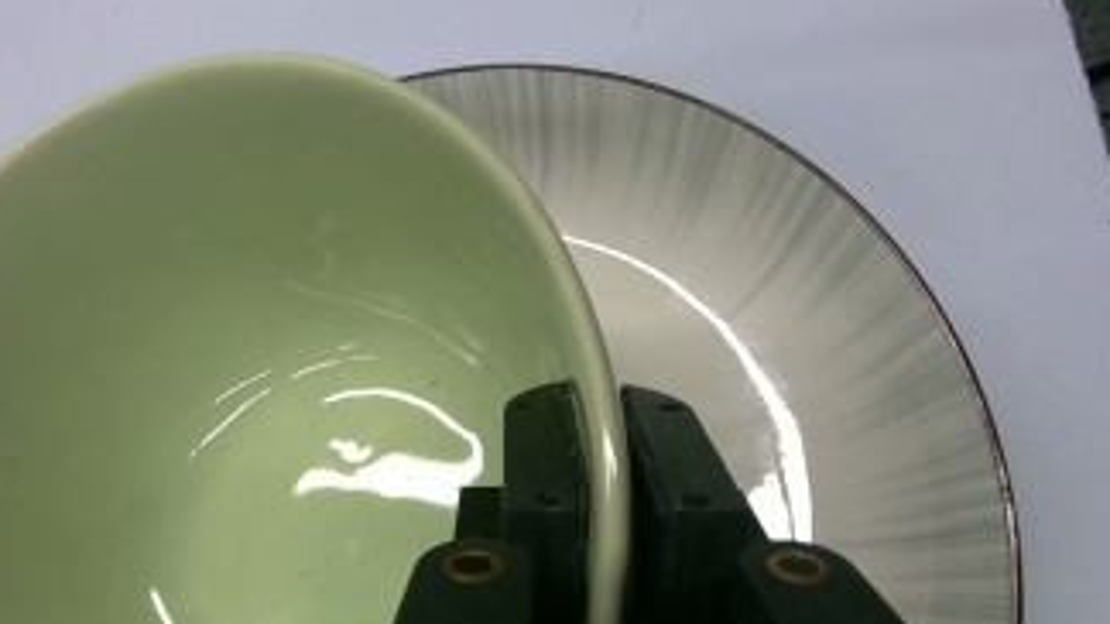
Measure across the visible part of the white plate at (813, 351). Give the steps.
Actual span ≈ 12.1 cm
Edge pixels: (519, 67), (1015, 574)
Span in the image = √((1015 − 519)² + (574 − 67)²) = 709 px
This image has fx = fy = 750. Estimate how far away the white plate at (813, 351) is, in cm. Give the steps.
Depth = focal length × actual span / span in the image = 750 × 12.1 / 709 = 12.8 cm
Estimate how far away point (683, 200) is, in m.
0.144
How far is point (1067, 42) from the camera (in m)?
0.157
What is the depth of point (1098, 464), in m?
0.132
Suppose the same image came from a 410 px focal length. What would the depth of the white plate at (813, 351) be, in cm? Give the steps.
Depth = focal length × actual span / span in the image = 410 × 12.1 / 709 = 7.0 cm
